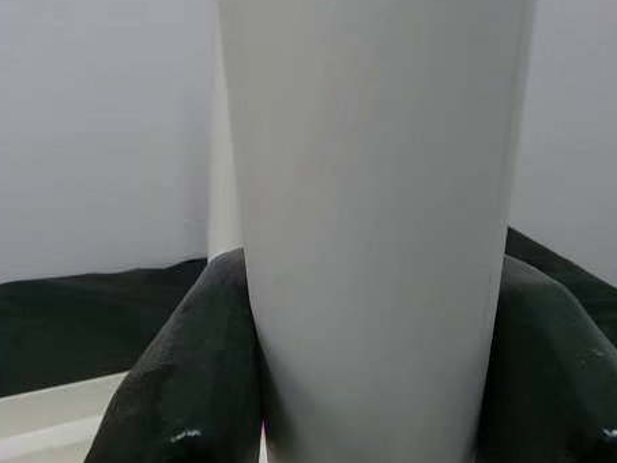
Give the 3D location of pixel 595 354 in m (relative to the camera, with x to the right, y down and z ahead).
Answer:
(0.031, 0.013, 0.059)

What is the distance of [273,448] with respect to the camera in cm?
7.9

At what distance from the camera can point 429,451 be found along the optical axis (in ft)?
0.23

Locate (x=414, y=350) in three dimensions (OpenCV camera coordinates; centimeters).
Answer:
(1.2, 1.4, 6.3)

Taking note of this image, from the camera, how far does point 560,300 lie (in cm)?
6.7

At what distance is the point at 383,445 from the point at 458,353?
0.01m

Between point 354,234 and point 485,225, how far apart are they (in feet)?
0.05

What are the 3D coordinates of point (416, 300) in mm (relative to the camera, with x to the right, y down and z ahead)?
(12, 8, 61)

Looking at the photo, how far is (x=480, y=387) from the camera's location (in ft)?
0.23

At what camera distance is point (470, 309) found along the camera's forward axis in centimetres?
6.4

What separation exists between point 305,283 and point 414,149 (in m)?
0.02

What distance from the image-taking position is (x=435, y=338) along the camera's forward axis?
0.06 meters

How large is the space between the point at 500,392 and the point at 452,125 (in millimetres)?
34

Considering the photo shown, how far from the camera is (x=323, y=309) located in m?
0.06

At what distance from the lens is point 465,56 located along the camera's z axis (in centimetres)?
5.6

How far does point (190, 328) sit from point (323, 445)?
0.075 feet

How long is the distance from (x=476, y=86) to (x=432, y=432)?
0.04 m

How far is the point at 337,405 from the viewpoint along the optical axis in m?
0.07
